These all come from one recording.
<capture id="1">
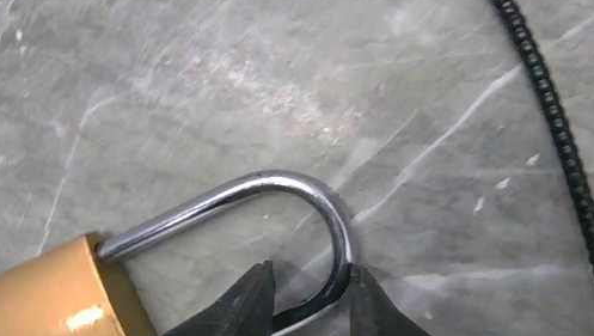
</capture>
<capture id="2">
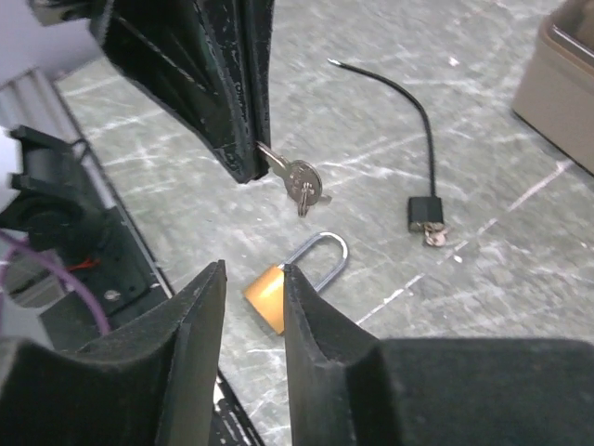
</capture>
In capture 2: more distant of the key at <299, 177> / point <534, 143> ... Point <534, 143>.
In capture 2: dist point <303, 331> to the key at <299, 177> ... 9 cm.
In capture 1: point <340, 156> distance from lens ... 15 cm.
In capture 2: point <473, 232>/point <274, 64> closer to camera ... Point <473, 232>.
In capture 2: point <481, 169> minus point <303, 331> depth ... 37 cm.
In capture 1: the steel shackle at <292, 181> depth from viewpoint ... 15 cm.
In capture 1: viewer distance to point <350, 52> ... 15 cm.
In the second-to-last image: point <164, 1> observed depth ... 16 cm.
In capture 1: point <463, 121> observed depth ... 15 cm.
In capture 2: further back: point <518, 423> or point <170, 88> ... Point <170, 88>.
